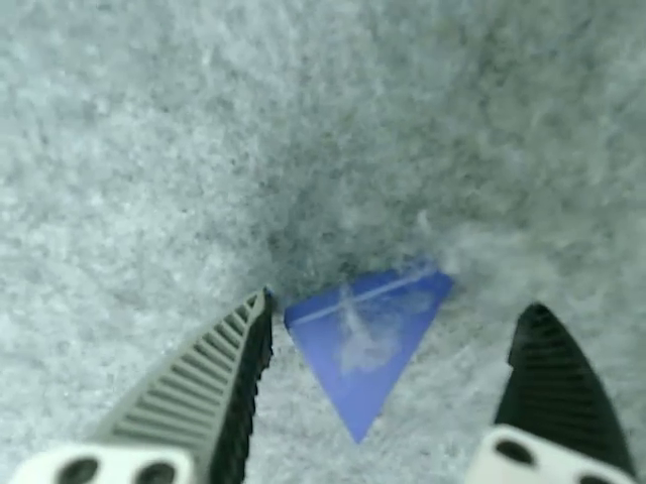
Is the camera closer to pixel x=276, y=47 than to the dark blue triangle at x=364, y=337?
yes

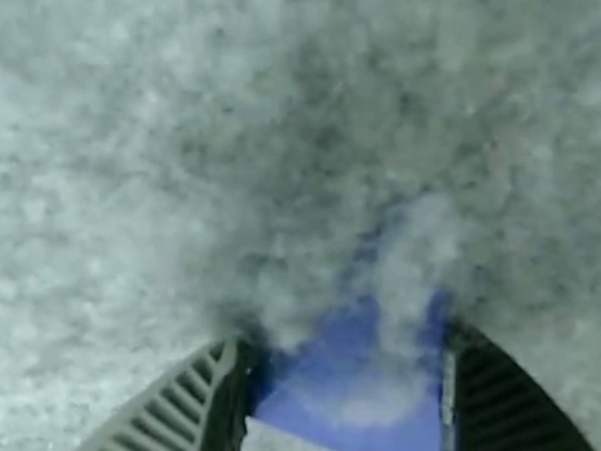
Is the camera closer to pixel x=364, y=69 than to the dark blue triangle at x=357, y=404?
yes

